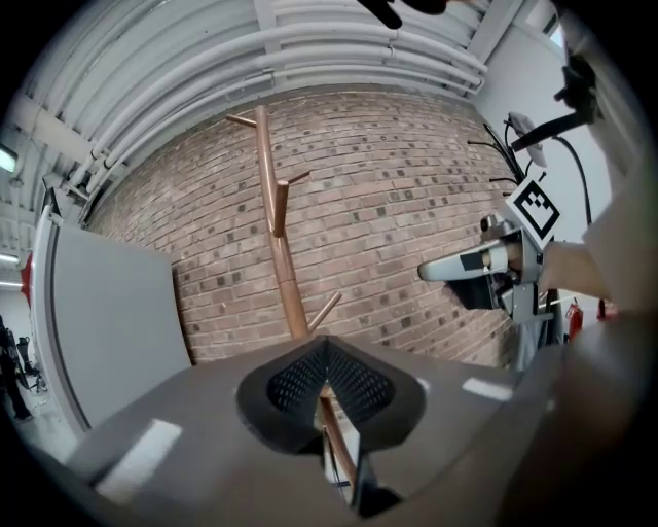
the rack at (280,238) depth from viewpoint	24.9 cm
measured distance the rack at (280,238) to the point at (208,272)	55.4 cm
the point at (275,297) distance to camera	56.8 cm
